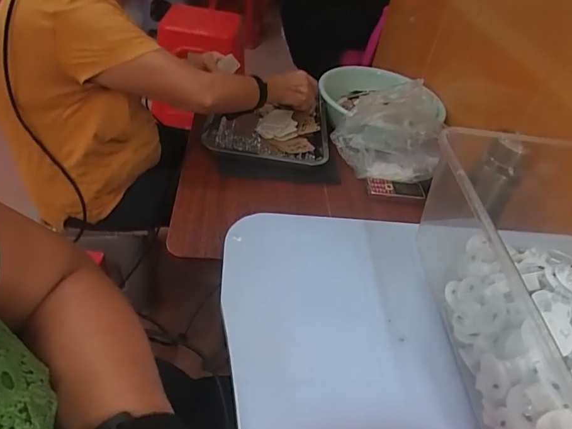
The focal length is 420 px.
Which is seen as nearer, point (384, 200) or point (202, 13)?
point (384, 200)

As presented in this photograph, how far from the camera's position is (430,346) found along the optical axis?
0.399 meters

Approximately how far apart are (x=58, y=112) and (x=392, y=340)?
0.664m

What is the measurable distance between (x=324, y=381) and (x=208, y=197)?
43.4cm

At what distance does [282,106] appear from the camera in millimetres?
954

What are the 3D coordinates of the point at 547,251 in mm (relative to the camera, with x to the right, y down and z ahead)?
(312, 45, 489)

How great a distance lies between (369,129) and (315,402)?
0.642 meters

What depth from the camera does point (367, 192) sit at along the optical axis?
0.848 m

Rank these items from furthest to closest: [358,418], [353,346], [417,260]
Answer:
[417,260], [353,346], [358,418]

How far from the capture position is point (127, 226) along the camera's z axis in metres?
0.952

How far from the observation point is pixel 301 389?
0.355 m

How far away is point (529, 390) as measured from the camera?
0.936 ft

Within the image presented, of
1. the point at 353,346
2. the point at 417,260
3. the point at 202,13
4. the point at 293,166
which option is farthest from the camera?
the point at 202,13

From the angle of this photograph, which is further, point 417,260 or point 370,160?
point 370,160

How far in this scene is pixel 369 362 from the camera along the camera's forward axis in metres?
0.381

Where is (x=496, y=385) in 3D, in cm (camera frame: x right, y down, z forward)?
(16.1, 13.1, 31.5)

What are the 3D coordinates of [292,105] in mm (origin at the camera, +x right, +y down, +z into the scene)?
(15, -246, 946)

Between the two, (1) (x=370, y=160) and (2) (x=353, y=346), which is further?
(1) (x=370, y=160)

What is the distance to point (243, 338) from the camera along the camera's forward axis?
38.0 centimetres

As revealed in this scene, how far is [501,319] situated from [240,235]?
0.868 feet

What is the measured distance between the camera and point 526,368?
0.299 meters

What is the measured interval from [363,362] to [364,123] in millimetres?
582

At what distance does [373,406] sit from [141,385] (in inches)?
7.80
